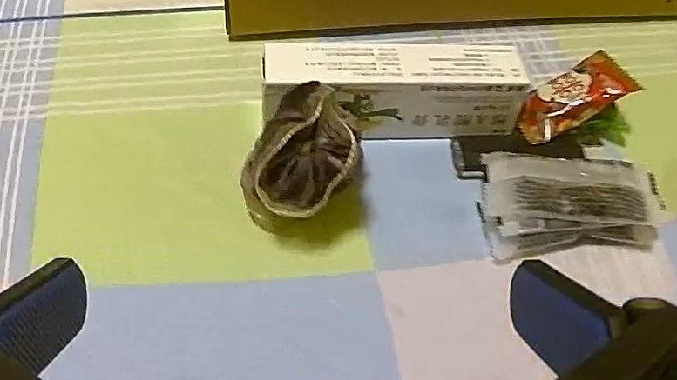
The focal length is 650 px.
Should a gripper that must stay clear of the dark fabric pouch avoid moving left from the red snack packet at pixel [574, 100], as seen by the camera? Answer: yes
To check whether a tray fits between them, you run a ruler from the red snack packet at pixel [574, 100] toward the dark fabric pouch. Which way in the picture does it point, left or right? Answer: left
